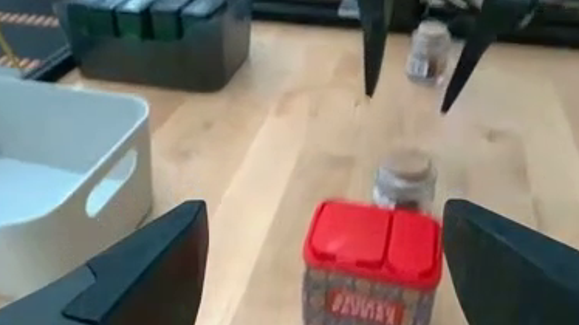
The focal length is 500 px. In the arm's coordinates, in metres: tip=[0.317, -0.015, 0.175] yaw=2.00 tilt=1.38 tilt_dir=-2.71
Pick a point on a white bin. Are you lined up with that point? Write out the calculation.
White bin: at (3, 192)
Going straight down, the gripper lands: below the image
Offset right in the image ≈ -0.229 m
Offset up in the image ≈ 0.236 m
Image right, in the arm's axes = (cos(yaw), sin(yaw)) = (cos(2.00), sin(2.00)) = (-0.416, 0.909)
Image up, in the arm's axes = (-sin(yaw), cos(yaw)) = (-0.909, -0.416)
Move = offset right × image right + offset up × image up = -0.229 × (-0.416, 0.909) + 0.236 × (-0.909, -0.416) = (-0.119, -0.306) m
Goal = tip + move = (0.317, -0.015) + (-0.119, -0.306) = (0.198, -0.321) m
Distance to move = √((-0.119)² + (-0.306)²) = 0.328 m
Lined up (within 0.02 m)? 0.328 ≥ 0.02, so no
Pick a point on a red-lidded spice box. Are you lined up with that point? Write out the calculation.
Red-lidded spice box: at (372, 245)
Going straight down, the gripper lands: below the image
Offset right in the image ≈ 0.036 m
Offset up in the image ≈ 0.096 m
Image right, in the arm's axes = (cos(yaw), sin(yaw)) = (cos(2.00), sin(2.00)) = (-0.416, 0.909)
Image up, in the arm's axes = (-sin(yaw), cos(yaw)) = (-0.909, -0.416)
Move = offset right × image right + offset up × image up = 0.036 × (-0.416, 0.909) + 0.096 × (-0.909, -0.416) = (-0.102, -0.007) m
Goal = tip + move = (0.317, -0.015) + (-0.102, -0.007) = (0.215, -0.022) m
Distance to move = √((-0.102)² + (-0.007)²) = 0.102 m
Lined up (within 0.02 m)? 0.102 ≥ 0.02, so no
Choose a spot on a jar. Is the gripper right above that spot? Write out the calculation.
Jar: at (406, 174)
Going straight down, the gripper lands: below the image
Offset right in the image ≈ 0.073 m
Offset up in the image ≈ 0.182 m
Image right, in the arm's axes = (cos(yaw), sin(yaw)) = (cos(2.00), sin(2.00)) = (-0.416, 0.909)
Image up, in the arm's axes = (-sin(yaw), cos(yaw)) = (-0.909, -0.416)
Move = offset right × image right + offset up × image up = 0.073 × (-0.416, 0.909) + 0.182 × (-0.909, -0.416) = (-0.196, -0.009) m
Goal = tip + move = (0.317, -0.015) + (-0.196, -0.009) = (0.121, -0.024) m
Distance to move = √((-0.196)² + (-0.009)²) = 0.196 m
Lined up (within 0.02 m)? 0.196 ≥ 0.02, so no
